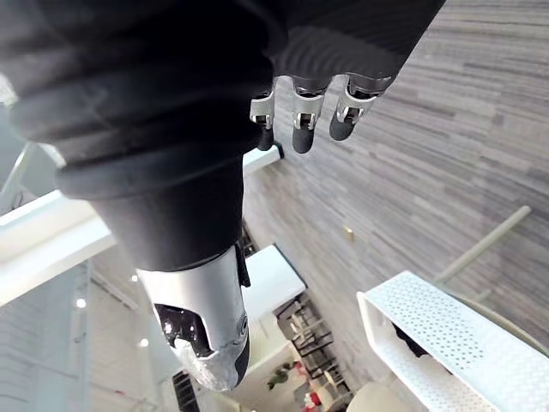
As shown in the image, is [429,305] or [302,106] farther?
[429,305]

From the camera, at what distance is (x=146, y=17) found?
0.037 m

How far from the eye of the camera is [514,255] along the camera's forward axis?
2.495 ft

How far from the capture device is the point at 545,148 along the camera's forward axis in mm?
571

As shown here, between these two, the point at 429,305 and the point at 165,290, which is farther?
the point at 429,305

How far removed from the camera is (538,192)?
0.629 m

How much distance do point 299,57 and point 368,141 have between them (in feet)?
3.640

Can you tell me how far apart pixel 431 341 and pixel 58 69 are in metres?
0.667

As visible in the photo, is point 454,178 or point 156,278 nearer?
point 156,278

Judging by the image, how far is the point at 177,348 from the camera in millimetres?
67

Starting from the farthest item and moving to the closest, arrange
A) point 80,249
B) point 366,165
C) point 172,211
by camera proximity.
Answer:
point 80,249, point 366,165, point 172,211

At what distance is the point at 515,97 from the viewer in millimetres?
579

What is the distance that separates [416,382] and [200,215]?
32.67 inches

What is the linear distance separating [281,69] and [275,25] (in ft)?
0.100

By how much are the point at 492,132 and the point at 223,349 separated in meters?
0.872

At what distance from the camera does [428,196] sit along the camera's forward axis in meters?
0.939

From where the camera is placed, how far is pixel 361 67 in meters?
0.081

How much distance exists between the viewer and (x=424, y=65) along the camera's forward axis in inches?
28.67

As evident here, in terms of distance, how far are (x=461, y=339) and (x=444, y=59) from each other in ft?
2.229

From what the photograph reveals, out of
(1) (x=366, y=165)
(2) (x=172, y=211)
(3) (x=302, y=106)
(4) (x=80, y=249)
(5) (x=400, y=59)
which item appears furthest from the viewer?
(4) (x=80, y=249)

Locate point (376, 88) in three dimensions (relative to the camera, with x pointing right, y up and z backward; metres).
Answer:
(0.044, 0.052, -0.106)

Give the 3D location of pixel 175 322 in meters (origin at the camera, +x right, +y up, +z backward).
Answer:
(-0.023, -0.026, -0.063)

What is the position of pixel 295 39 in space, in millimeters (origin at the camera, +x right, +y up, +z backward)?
(7, 44, -65)
